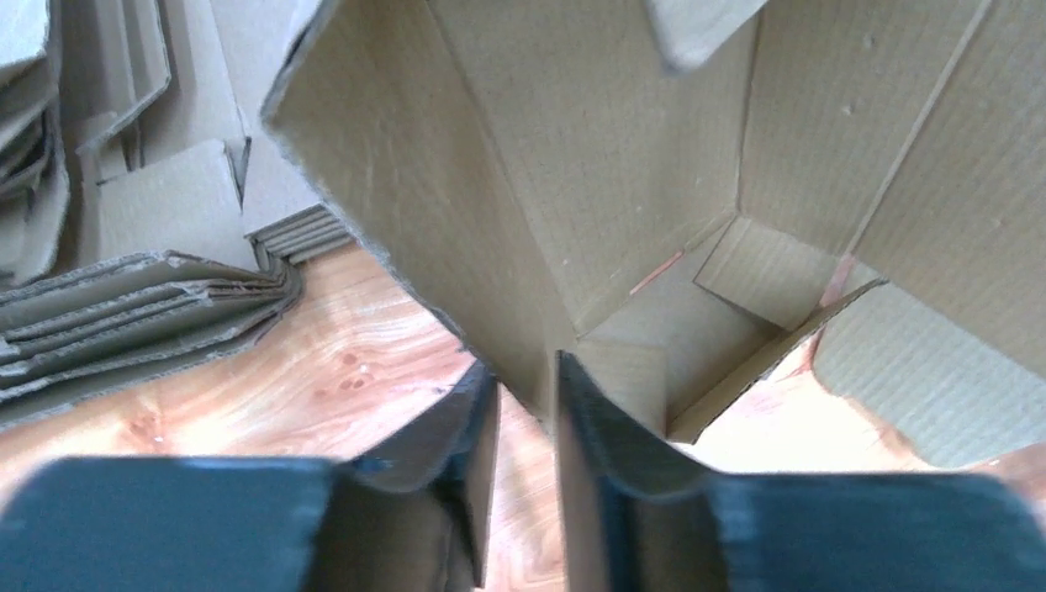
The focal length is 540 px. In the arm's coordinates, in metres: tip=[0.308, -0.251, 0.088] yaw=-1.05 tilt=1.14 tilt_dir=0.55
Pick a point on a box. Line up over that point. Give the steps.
Box: pixel (601, 197)
Spot straight below the gripper: (527, 363)
Gap right in the image ≈ 0.022 m
Gap up in the image ≈ 0.051 m
Image right, in the arm's axes = (cos(yaw), sin(yaw)) = (cos(-1.05), sin(-1.05)) = (0.498, -0.867)
Image up, in the arm's axes = (-sin(yaw), cos(yaw)) = (0.867, 0.498)
Move = gap right * image right + gap up * image up = 0.022 * (0.498, -0.867) + 0.051 * (0.867, 0.498) = (0.055, 0.006) m
New position = tip + move = (0.308, -0.251) + (0.055, 0.006) = (0.363, -0.245) m
Length of the move = sqrt(0.055^2 + 0.006^2) = 0.055 m
Lined up already (within 0.02 m)? 0.055 >= 0.02, so no
